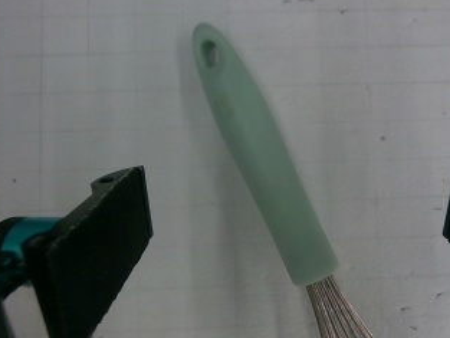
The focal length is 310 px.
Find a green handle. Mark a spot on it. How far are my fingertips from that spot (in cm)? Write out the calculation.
Where the fingertips would meet: pixel (287, 183), depth: about 11.2 cm
Green handle: pixel (265, 157), depth: about 13.3 cm
Forward = object depth - fingertip depth = 13.3 - 11.2 = 2.1 cm
Right of the fingertips: about -0.8 cm
Down from the fingertips: about -1.0 cm
Straight-line distance = sqrt(forward^2 + right^2 + down^2) = sqrt(2.1^2 + (-0.8)^2 + (-1.0)^2) = 2.5 cm
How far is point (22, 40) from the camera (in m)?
0.16
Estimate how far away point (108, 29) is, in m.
0.16
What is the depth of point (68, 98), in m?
0.16
